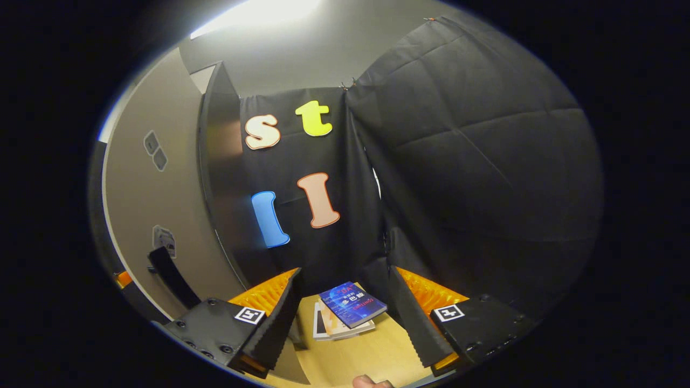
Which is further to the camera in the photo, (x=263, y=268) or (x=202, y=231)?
(x=263, y=268)

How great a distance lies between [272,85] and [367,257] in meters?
1.409

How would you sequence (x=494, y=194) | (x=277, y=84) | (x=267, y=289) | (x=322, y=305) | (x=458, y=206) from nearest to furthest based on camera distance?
(x=267, y=289) → (x=494, y=194) → (x=458, y=206) → (x=322, y=305) → (x=277, y=84)

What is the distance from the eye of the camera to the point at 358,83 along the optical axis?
0.839m

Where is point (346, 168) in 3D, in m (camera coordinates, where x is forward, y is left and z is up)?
(0.977, -0.006, 0.192)

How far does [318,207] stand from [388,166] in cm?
42.0

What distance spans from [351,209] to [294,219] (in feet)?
1.053

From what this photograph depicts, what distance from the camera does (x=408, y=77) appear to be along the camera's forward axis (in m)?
0.497

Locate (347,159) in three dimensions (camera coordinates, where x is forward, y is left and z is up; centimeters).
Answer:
(97.7, -1.2, 25.4)

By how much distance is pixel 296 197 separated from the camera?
0.844m

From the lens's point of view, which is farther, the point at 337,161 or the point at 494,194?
the point at 337,161

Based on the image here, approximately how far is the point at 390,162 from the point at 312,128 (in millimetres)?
499

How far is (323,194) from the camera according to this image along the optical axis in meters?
0.906

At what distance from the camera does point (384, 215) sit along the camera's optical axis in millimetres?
912

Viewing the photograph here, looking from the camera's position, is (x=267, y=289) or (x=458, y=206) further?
(x=458, y=206)

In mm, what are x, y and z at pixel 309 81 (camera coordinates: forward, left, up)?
(956, 265, 958)

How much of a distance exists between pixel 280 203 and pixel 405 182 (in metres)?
0.597

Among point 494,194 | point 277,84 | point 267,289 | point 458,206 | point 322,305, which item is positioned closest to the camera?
point 267,289

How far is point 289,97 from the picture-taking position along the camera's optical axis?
87.5 cm

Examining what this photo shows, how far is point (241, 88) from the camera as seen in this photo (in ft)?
2.568

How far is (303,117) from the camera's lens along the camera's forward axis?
89.3 cm

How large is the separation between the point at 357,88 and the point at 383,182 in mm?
698

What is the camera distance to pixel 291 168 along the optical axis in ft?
2.768
